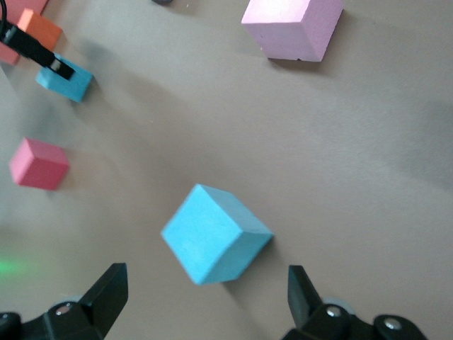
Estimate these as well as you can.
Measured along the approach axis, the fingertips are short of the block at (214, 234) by 57 mm.
